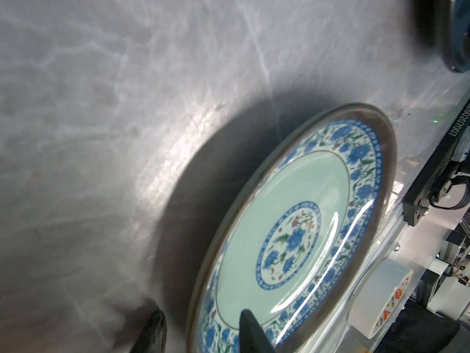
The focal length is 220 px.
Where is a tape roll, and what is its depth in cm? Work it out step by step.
Position in the image: (380, 294)
Opposite edges: (355, 328), (402, 266)
Size in the image = sqrt((402 - 355)^2 + (328 - 266)^2) = 78 px
Real size: about 8.7 cm
Depth = focal length * real size / size in the image = 220 * 8.7 / 78 = 24.5 cm
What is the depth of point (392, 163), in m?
0.13
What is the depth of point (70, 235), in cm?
6.4
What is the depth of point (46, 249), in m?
0.06
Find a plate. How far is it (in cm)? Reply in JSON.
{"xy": [291, 243], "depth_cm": 12.9}
